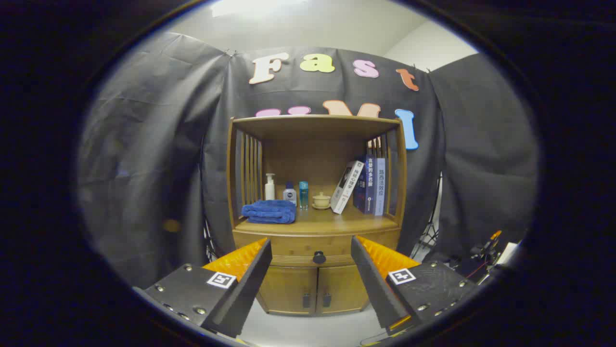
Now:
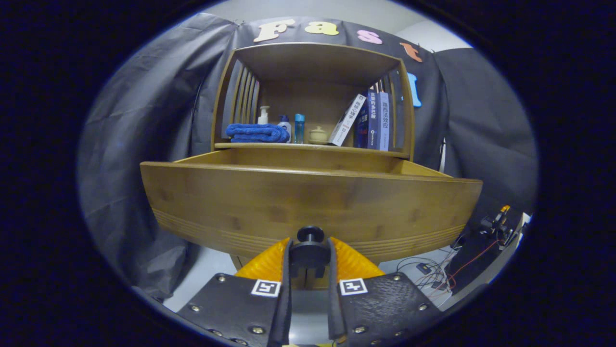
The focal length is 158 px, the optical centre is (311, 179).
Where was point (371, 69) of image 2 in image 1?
[369, 130]
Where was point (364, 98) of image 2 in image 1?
[362, 165]
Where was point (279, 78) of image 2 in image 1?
[280, 139]
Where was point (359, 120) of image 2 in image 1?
[357, 185]
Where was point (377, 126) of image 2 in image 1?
[373, 194]
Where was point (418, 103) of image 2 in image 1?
[415, 144]
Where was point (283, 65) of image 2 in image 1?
[283, 131]
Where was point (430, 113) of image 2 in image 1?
[427, 152]
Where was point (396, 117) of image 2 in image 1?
[391, 184]
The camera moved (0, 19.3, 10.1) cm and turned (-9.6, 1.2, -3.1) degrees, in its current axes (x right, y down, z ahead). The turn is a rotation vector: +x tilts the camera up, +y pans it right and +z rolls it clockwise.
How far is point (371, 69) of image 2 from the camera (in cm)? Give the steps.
In image 1: (369, 130)
Lens distortion: too large to triangulate
Estimated depth ≈ 43.7 cm
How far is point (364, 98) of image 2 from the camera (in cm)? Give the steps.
In image 1: (362, 165)
Lens distortion: too large to triangulate
Estimated depth ≈ 50.2 cm
